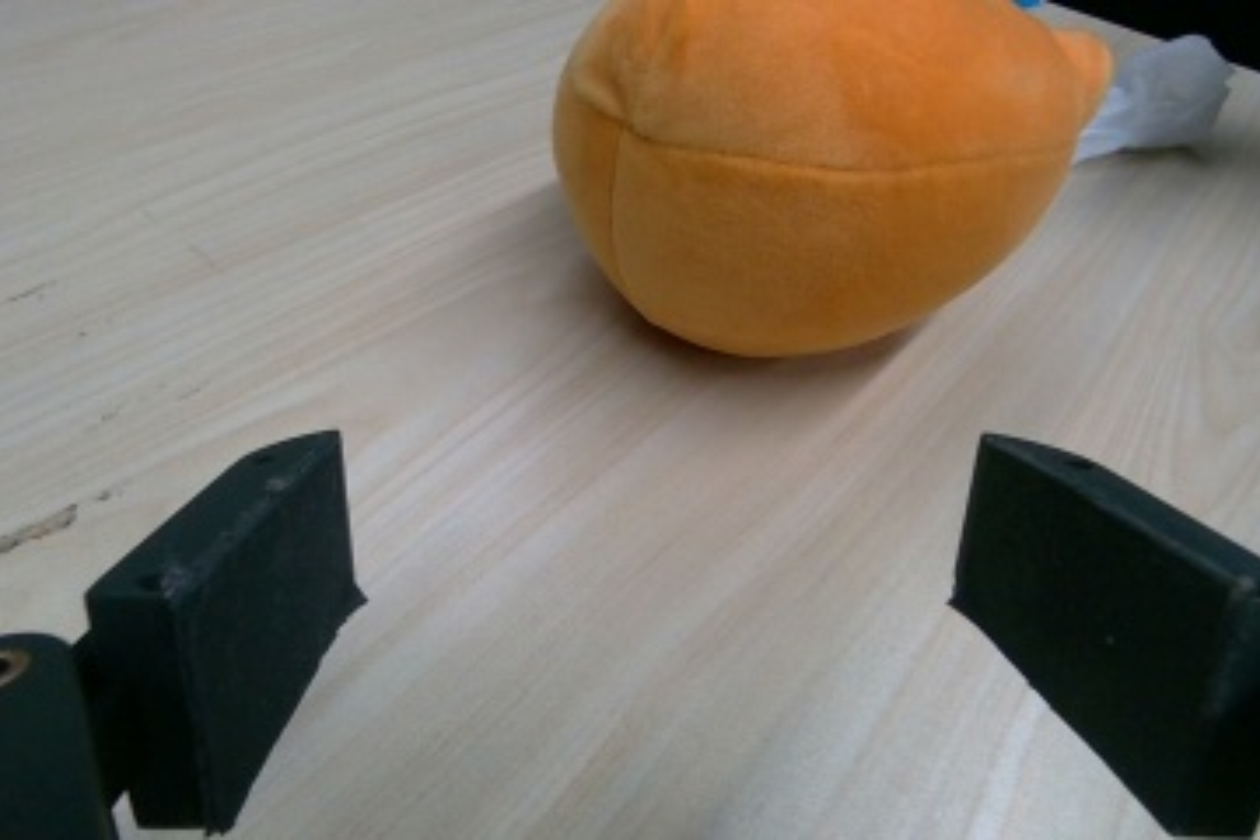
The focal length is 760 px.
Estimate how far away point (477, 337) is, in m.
0.22
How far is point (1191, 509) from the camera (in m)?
0.20
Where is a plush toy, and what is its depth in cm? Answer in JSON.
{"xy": [813, 148], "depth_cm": 15.1}
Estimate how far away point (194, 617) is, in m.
0.06
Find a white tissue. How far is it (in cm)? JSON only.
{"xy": [1167, 96], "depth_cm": 32.7}
